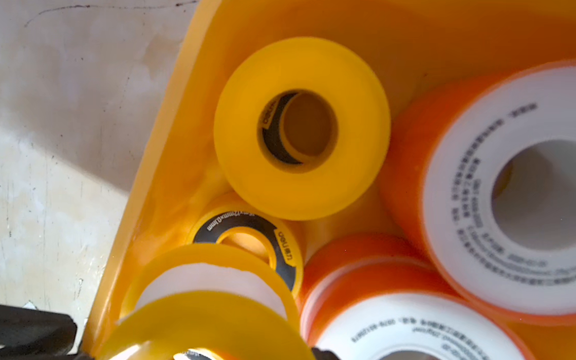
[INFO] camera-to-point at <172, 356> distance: 8.1 centimeters.
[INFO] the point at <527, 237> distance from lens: 13.0 centimeters.
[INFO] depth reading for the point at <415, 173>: 12.5 centimeters.
